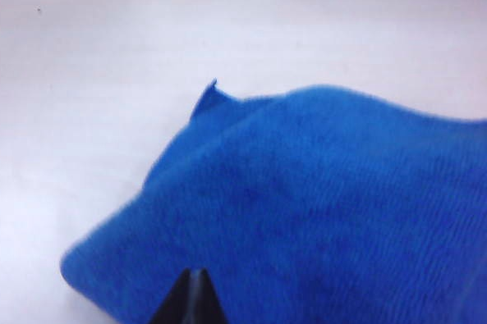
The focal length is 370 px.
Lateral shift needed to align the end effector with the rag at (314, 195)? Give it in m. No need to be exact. right 0.04 meters
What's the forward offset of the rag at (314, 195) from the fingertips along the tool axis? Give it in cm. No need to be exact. roughly 4 centimeters
